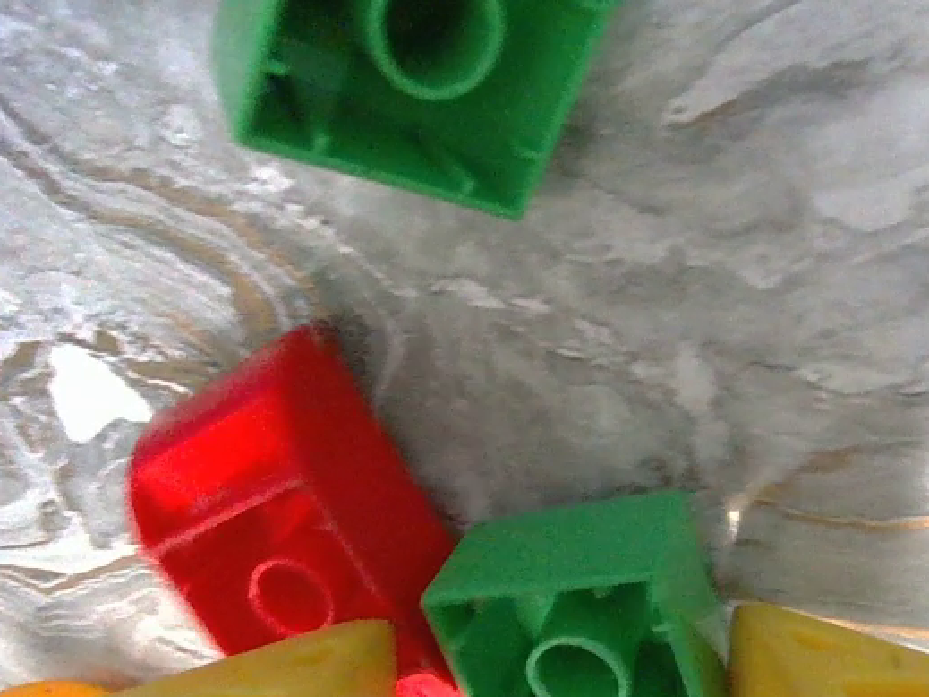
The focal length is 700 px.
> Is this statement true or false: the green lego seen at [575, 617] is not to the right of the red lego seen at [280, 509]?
false
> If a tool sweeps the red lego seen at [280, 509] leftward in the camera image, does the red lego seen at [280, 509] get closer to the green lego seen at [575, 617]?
no
